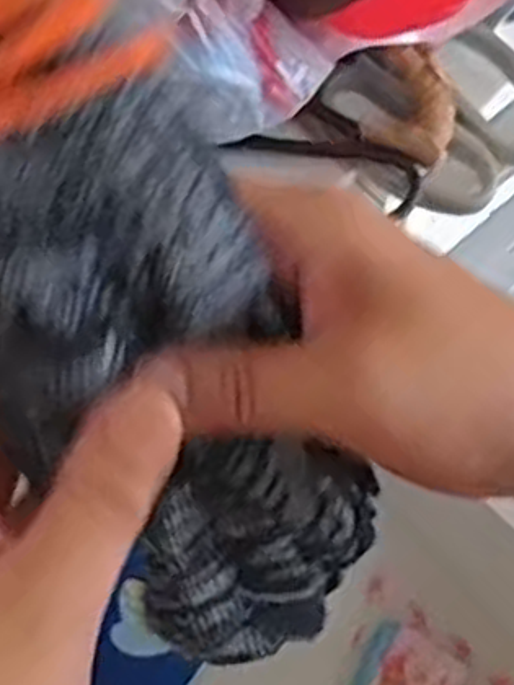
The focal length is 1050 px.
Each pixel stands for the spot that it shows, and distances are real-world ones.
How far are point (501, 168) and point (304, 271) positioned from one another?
22.8cm

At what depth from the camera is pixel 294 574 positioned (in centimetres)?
27.7

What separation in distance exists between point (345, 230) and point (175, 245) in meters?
0.05

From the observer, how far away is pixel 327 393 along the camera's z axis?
0.800 ft

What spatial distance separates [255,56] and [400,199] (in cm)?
10.3

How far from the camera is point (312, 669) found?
60.4 cm

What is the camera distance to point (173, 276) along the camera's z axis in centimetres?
22.6

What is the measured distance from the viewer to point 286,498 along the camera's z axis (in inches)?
10.46

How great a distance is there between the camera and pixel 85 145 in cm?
19.9

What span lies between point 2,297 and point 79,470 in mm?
40

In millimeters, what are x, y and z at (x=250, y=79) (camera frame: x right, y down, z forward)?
(-2, -97, 381)

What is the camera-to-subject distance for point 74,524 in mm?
222

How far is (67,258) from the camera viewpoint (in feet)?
0.70

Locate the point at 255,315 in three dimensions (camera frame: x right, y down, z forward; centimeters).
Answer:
(-0.1, -0.7, 26.1)

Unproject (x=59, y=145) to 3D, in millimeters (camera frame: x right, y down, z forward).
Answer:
(-38, -38, 197)

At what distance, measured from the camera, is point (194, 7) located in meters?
0.35
